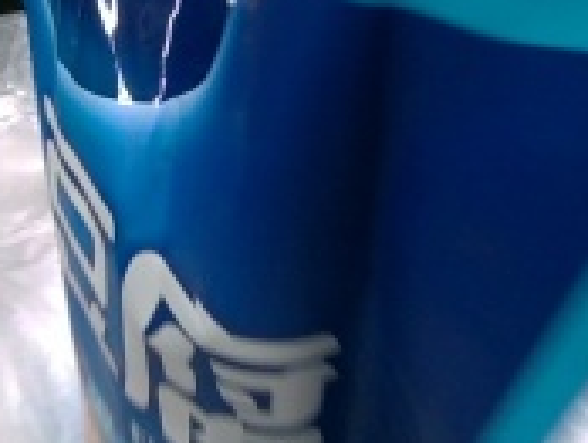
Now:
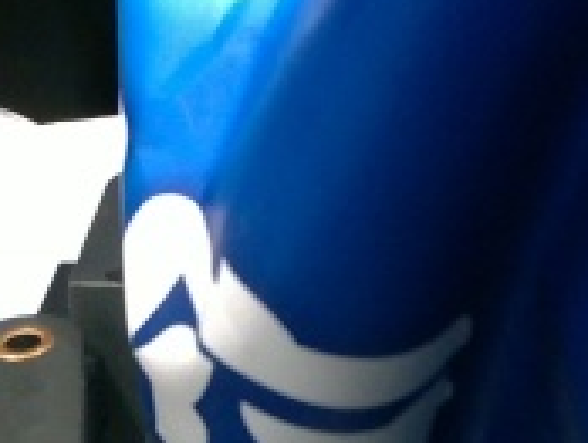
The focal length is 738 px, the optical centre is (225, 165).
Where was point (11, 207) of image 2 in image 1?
hidden
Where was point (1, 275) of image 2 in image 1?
hidden
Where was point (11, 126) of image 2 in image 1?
hidden
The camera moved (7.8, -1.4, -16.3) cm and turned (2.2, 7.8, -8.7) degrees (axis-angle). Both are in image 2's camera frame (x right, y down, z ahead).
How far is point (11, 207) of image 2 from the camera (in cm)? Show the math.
Same point in image 1: hidden, so can't triangulate
Depth ≈ 48.0 cm
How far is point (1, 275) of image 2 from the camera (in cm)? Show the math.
Same point in image 1: hidden, so can't triangulate
Depth ≈ 45.5 cm
